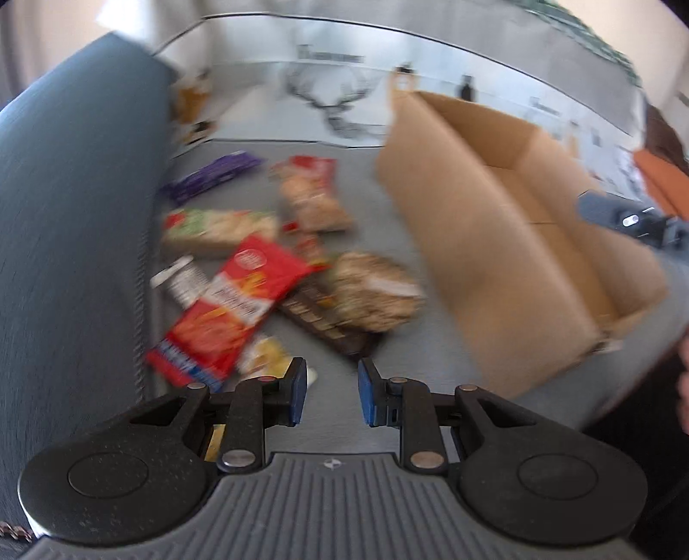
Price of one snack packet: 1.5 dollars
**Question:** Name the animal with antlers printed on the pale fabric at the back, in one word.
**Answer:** Deer

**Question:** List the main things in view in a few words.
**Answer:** Snack packets, an open carton, a blue-grey cushioned side, printed fabric, black gripper

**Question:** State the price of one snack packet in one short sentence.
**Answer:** One snack packet costs 1.5 dollars.

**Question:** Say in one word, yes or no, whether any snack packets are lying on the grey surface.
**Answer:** Yes

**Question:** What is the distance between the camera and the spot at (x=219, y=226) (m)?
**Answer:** 0.277

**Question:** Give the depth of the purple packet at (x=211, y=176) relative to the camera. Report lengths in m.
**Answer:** 0.327

